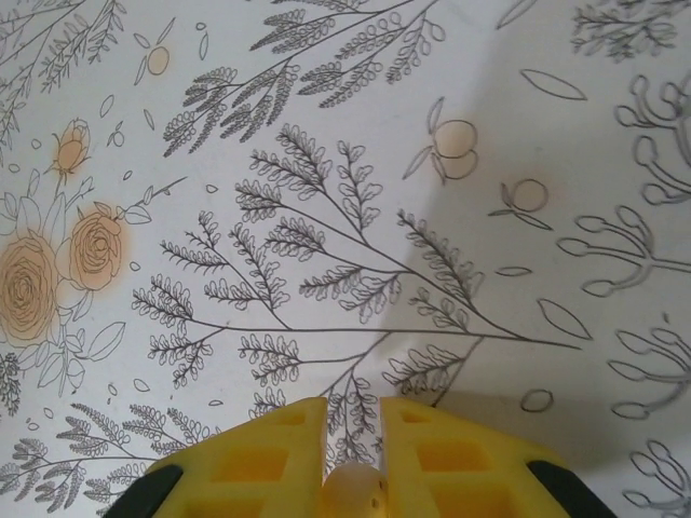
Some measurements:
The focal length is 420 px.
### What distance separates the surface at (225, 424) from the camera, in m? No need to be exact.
0.12 m

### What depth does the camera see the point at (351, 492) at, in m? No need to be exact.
0.08 m

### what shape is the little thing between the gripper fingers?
rounded, like a small dome

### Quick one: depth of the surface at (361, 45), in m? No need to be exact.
0.10 m

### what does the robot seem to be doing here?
it seems to be picking up or holding a small pale object with its gripper.

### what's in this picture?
a yellow gripper with a small pale rounded object between its fingers, over a white surface printed with line-drawn leafy branches, berries and orange-tinted roses.

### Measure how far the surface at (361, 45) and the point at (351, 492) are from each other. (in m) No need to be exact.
0.10 m

